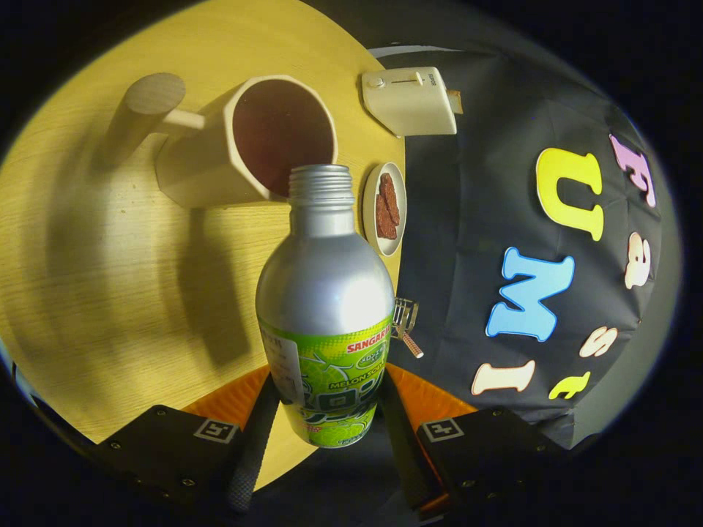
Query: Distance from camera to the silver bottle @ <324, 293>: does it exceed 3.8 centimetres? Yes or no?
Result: Yes
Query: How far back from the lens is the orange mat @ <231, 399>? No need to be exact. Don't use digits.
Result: Nine centimetres
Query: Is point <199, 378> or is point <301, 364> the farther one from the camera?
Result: Point <199, 378>
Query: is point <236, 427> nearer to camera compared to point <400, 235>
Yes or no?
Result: Yes
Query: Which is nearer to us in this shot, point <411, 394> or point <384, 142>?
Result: Point <411, 394>
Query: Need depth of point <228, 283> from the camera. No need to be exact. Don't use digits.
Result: Twenty-two centimetres
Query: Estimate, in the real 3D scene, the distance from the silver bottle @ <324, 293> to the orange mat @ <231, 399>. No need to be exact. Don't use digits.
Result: Eight centimetres
